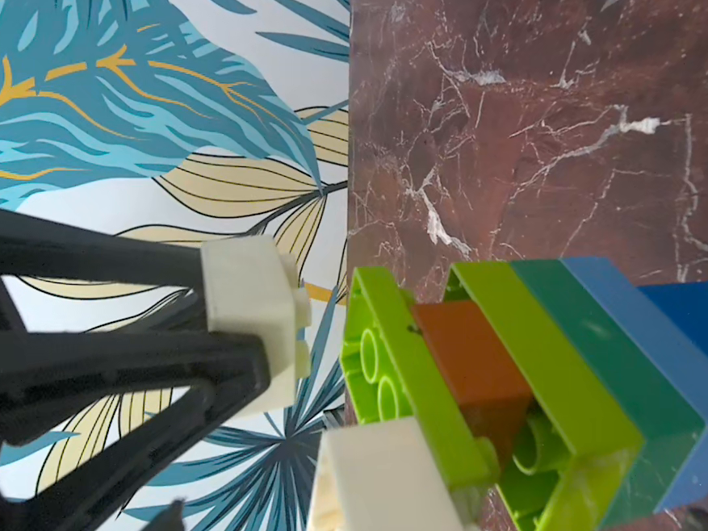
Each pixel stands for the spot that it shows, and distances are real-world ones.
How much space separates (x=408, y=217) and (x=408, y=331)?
319mm

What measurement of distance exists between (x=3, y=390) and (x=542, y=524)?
0.358 ft

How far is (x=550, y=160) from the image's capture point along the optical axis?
0.261 metres

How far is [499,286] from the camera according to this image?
0.150 metres

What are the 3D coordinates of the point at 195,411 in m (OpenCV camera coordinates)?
(-0.035, 0.031, 0.133)

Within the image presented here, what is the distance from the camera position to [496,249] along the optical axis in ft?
1.027

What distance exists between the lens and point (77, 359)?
114 mm

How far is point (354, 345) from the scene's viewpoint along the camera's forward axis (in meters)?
0.158

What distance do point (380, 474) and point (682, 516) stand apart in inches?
6.44

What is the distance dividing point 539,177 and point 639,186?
0.222 ft

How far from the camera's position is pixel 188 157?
0.637 metres

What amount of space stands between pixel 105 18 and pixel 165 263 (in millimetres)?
542

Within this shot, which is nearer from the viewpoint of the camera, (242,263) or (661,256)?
(242,263)

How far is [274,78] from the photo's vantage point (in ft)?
2.134

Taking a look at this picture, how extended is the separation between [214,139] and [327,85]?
147 millimetres

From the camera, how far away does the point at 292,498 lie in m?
0.734

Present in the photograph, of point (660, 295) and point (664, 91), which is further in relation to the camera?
point (664, 91)

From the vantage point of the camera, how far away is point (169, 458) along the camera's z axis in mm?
136

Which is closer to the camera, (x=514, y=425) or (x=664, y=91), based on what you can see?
(x=514, y=425)

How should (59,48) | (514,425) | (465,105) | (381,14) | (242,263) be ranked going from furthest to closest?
(59,48) > (381,14) > (465,105) > (242,263) > (514,425)

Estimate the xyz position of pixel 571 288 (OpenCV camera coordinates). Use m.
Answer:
(0.064, 0.006, 0.153)

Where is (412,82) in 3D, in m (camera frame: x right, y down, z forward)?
(0.048, -0.137, 0.425)

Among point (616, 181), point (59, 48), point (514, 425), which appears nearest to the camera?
point (514, 425)
